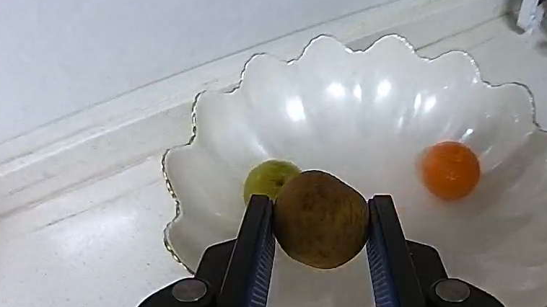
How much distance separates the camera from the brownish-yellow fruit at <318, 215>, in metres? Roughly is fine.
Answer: The depth is 0.10 metres.
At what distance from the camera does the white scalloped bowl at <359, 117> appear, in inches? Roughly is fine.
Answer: It's 15 inches away.
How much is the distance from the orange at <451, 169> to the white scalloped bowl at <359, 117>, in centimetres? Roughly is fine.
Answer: That's roughly 10 centimetres.
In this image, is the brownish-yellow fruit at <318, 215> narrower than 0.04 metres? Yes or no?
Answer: Yes.
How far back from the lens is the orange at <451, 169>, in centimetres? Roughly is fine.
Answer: Roughly 31 centimetres from the viewpoint.
